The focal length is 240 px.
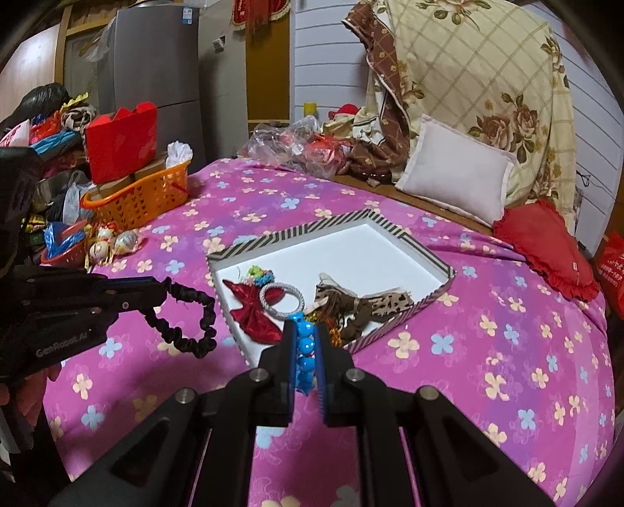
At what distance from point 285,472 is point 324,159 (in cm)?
88.6

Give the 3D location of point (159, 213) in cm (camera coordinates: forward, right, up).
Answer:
(54.6, -37.8, 14.4)

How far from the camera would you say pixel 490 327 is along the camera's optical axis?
274mm

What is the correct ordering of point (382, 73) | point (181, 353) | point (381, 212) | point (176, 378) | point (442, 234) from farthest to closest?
point (382, 73)
point (381, 212)
point (442, 234)
point (181, 353)
point (176, 378)

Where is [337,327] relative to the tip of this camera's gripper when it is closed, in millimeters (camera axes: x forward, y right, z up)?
(130, 39, -31)

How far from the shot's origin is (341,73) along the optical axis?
0.842 m

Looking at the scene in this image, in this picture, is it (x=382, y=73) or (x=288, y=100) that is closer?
(x=382, y=73)

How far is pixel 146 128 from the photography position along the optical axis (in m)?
0.421

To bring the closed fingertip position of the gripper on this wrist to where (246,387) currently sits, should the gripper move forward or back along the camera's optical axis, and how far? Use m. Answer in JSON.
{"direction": "back", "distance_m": 0.058}

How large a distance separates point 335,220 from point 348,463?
15.11 inches

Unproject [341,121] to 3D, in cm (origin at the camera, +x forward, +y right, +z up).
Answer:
(87.1, 17.0, 62.1)

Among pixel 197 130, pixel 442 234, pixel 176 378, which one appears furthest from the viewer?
pixel 197 130

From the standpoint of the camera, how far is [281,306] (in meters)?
0.316

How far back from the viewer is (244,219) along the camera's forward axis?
51.2 centimetres

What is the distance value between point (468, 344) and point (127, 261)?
61.5cm

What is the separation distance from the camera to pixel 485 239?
0.438 meters

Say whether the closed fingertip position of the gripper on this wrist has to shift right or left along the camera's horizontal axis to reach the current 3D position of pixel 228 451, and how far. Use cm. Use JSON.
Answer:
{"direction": "left", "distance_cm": 1.9}

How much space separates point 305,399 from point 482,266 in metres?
0.427

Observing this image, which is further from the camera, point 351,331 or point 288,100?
point 288,100

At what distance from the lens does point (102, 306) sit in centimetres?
10.2

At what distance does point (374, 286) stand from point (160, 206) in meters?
0.551

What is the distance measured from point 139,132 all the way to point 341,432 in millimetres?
682

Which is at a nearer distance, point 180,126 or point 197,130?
point 180,126

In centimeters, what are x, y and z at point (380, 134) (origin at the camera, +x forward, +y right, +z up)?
(77.5, 30.0, 50.4)

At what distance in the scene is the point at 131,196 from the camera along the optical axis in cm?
44.3

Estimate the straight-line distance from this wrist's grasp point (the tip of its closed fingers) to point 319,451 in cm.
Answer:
14.5

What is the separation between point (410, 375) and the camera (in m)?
0.235
